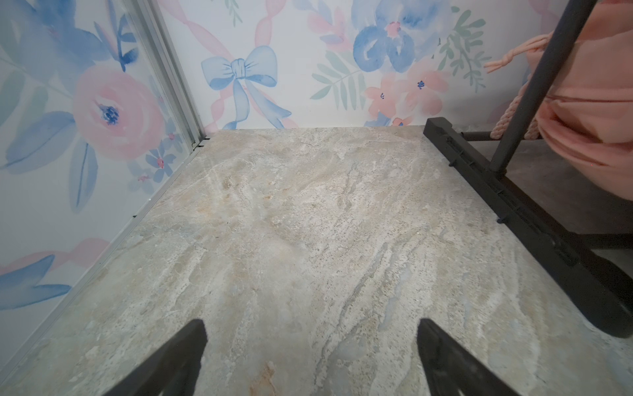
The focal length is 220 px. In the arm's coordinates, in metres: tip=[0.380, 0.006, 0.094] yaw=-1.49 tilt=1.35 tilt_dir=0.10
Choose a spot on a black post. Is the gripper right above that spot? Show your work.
Black post: pixel (517, 125)
Spot straight below the gripper: (321, 385)
Error right in the picture ≈ 0.202 m
Error up in the picture ≈ 0.171 m
Picture right, in the arm's axes = (cos(yaw), sin(yaw)) = (cos(-1.49), sin(-1.49)) = (0.081, -0.997)
Picture up, in the arm's axes = (-sin(yaw), cos(yaw)) = (0.997, 0.081)
Move = error right × picture right + error up × picture up = 0.202 × (0.081, -0.997) + 0.171 × (0.997, 0.081) = (0.187, -0.188) m
New position = tip + move = (0.380, 0.006) + (0.187, -0.188) = (0.567, -0.182) m
Length of the move = √(0.187² + (-0.188)²) = 0.265 m
Lined up (within 0.02 m)? 0.265 ≥ 0.02, so no
